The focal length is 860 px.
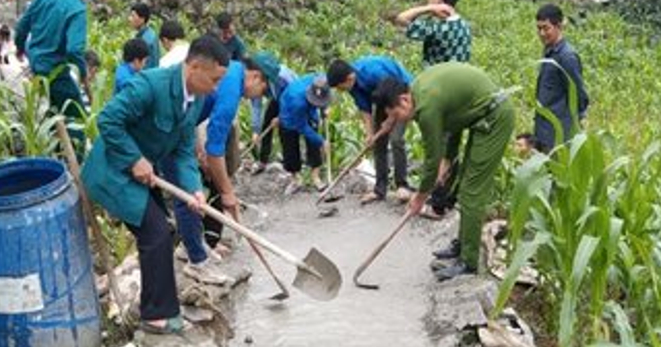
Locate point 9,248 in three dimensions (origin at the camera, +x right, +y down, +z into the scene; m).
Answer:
(-1.27, 0.30, 3.40)

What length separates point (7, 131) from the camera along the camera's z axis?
15.4ft

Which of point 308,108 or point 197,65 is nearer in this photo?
point 197,65

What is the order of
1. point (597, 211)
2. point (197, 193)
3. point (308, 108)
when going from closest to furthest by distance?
point (597, 211) → point (197, 193) → point (308, 108)

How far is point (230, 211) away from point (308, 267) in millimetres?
997

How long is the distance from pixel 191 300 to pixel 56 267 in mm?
1091

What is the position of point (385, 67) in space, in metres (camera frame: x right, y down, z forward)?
(0.38, -0.74, 6.04)

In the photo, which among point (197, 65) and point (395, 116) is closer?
point (197, 65)

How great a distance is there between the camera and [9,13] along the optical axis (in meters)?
13.4

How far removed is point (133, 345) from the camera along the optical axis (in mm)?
3810

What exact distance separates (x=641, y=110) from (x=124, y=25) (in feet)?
29.1

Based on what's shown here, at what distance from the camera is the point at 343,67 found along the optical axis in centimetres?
586

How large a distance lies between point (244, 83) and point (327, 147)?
161cm

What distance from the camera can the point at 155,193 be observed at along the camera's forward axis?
4.27 metres

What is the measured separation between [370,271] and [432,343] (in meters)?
1.11

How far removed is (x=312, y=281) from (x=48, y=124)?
5.75 feet

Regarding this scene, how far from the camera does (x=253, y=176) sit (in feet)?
25.1

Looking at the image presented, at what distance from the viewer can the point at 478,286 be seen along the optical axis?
472 cm

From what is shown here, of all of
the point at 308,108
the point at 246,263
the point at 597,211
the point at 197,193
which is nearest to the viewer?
the point at 597,211

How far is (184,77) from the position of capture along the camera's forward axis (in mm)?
4067

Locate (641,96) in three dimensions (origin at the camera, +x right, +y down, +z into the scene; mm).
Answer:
(5674, -1411, 15721)

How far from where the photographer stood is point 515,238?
4.06 m
